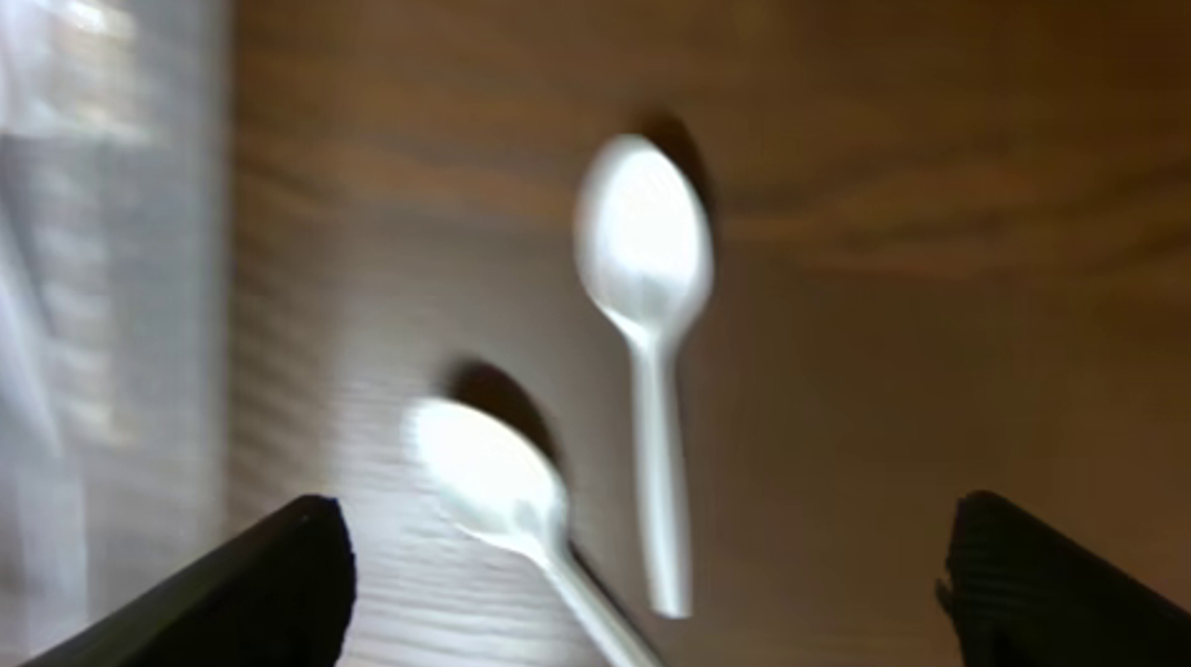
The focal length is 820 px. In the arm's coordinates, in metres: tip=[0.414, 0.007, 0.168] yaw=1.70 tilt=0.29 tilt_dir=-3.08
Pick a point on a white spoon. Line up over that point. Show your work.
White spoon: pixel (646, 264)
Where the gripper would land: (625, 294)
Gap right in the image ≈ 0.006 m
Gap up in the image ≈ 0.010 m
Image right, in the arm's axes = (cos(yaw), sin(yaw)) = (cos(1.70), sin(1.70)) = (-0.129, 0.992)
Image up, in the arm's axes = (-sin(yaw), cos(yaw)) = (-0.992, -0.129)
Move = gap right * image right + gap up * image up = 0.006 * (-0.129, 0.992) + 0.010 * (-0.992, -0.129) = (-0.011, 0.005) m
Goal = tip + move = (0.414, 0.007) + (-0.011, 0.005) = (0.403, 0.012) m
Distance to move = sqrt((-0.011)^2 + 0.005^2) = 0.012 m
Lined up before moving (within 0.02 m)? 0.012 < 0.02, so yes
